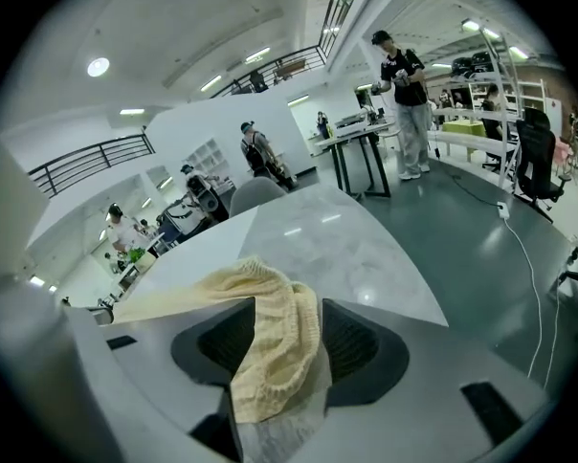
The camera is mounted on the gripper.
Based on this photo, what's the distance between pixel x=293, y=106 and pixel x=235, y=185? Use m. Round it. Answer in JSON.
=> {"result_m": 4.08}
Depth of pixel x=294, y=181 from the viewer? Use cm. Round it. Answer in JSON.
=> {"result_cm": 317}
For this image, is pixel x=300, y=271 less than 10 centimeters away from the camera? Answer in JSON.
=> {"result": false}
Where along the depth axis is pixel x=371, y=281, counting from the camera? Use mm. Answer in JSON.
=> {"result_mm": 139}
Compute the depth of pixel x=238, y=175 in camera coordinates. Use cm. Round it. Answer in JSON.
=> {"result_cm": 354}
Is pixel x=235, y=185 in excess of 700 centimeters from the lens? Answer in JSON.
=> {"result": false}
